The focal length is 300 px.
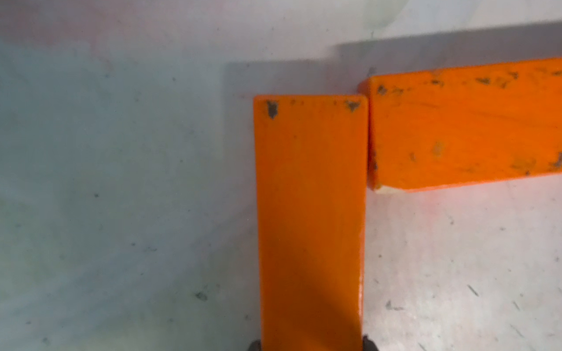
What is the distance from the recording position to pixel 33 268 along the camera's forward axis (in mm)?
97

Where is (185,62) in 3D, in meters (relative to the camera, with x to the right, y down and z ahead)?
(-0.026, -0.029, 0.084)

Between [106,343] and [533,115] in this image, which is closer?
[533,115]

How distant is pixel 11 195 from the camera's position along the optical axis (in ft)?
0.306

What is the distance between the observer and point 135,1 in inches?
3.24

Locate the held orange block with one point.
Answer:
(310, 216)

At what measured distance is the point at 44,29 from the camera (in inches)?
3.34

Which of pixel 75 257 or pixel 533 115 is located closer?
pixel 533 115

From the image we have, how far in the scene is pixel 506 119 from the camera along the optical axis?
71mm

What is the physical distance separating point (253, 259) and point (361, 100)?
55 millimetres

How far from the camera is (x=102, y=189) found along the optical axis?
0.091 m

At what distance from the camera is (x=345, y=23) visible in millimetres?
80

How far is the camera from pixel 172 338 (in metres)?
0.099

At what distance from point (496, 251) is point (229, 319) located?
0.088 m

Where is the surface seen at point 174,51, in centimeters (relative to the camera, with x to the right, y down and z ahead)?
(-2.8, -3.1, 8.4)

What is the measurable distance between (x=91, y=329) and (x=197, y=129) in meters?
0.068

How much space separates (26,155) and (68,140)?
1.3 centimetres

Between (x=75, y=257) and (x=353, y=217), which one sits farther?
(x=75, y=257)
